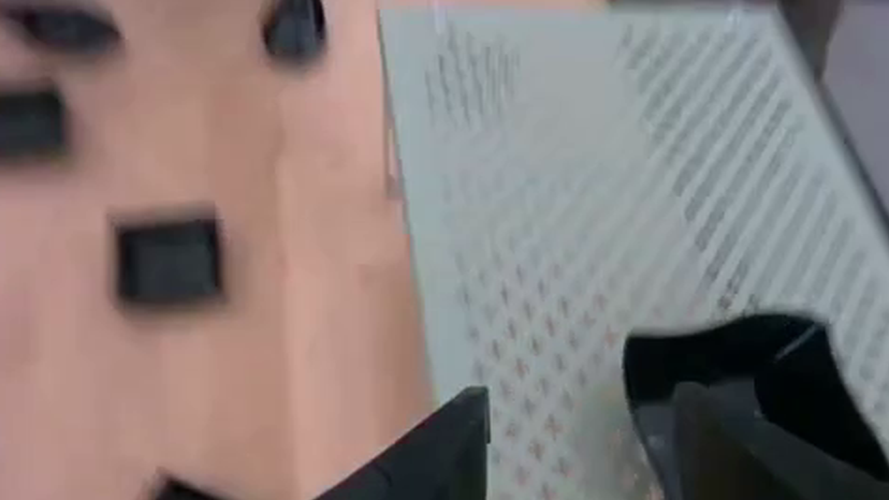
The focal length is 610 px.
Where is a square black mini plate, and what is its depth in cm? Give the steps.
Location: (167, 251)
Edges: (165, 221), (171, 304)
Size in the image = sqrt((171 - 165)^2 + (304 - 221)^2) = 83 px
Real size: about 5.4 cm
Distance from the camera = focal length * real size / size in the image = 610 * 5.4 / 83 = 39.7 cm
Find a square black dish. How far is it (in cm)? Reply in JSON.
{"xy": [14, 130], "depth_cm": 40.0}
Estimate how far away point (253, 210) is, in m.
0.412
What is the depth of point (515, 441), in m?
0.225
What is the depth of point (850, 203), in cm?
30.4
